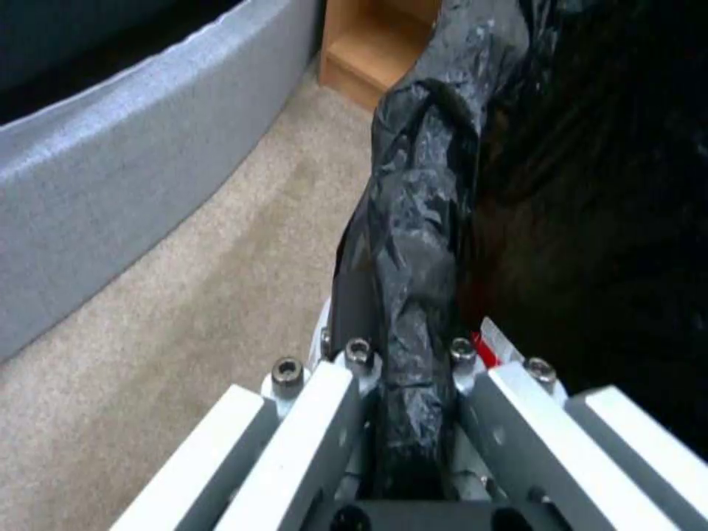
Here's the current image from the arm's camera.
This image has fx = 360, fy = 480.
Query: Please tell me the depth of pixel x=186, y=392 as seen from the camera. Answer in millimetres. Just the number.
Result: 436
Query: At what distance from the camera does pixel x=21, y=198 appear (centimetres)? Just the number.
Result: 34.3
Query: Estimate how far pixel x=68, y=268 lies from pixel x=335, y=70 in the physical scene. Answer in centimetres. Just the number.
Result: 57.2
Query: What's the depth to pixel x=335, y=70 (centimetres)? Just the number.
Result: 78.7
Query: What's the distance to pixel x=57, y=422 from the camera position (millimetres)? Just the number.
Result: 390
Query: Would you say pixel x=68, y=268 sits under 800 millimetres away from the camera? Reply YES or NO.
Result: YES
